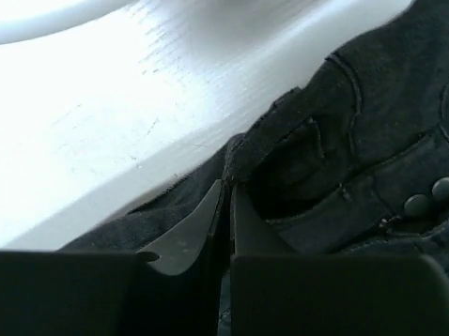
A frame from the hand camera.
Prompt: By how much should the gripper move forward to bring its tips level with the buttons seen at <447, 188>? [millimetres] Format: JSON
Response: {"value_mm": 42}

Prompt: In this wrist-cam shot, is the buttons seen at <447, 188> right of the fingers? Format: JSON
Response: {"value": true}

